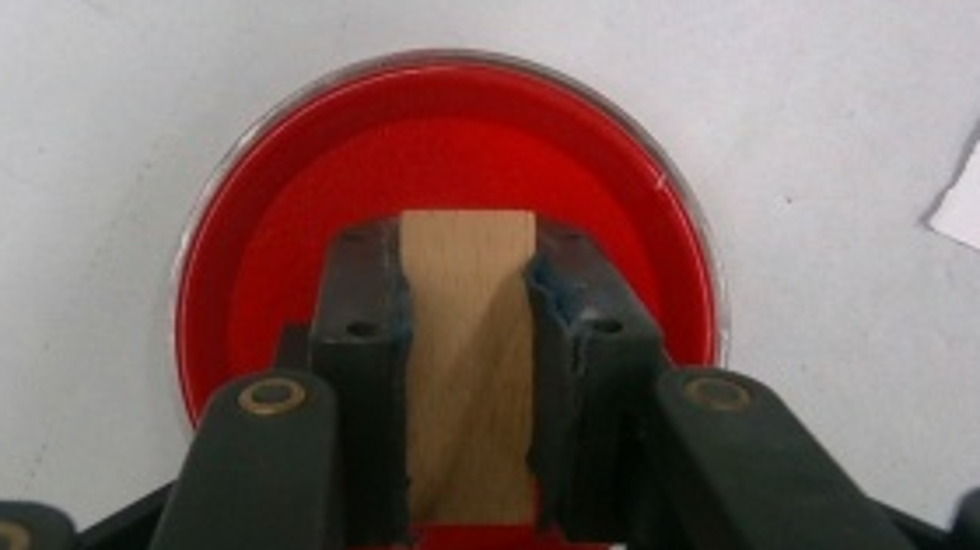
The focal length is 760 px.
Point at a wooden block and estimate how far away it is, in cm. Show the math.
Position in the image: (463, 246)
Edge pixels: (467, 211), (467, 520)
Size in the image = 520 - 211 = 309 px
Real size ≈ 3.8 cm
Distance = focal length × real size / size in the image = 760 × 3.8 / 309 = 9.3 cm
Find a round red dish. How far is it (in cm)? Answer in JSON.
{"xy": [428, 131], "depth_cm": 10.7}
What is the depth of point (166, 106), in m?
0.122
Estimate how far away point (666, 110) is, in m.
0.117
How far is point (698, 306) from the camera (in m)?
0.105
